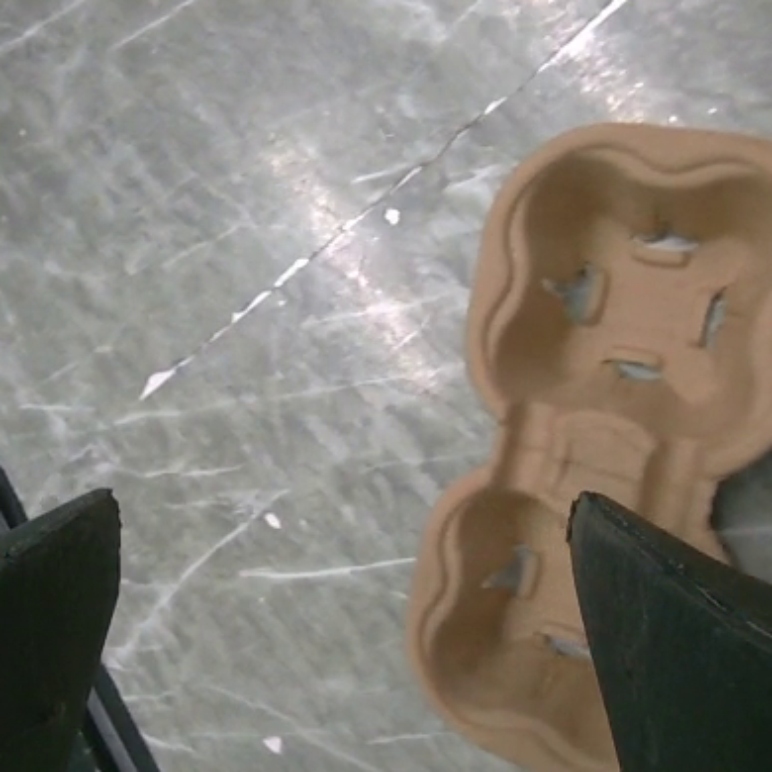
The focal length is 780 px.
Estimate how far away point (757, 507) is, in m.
0.27
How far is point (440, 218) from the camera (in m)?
0.31
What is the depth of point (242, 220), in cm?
34.3
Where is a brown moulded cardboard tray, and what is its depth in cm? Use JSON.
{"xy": [664, 264], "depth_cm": 27.2}
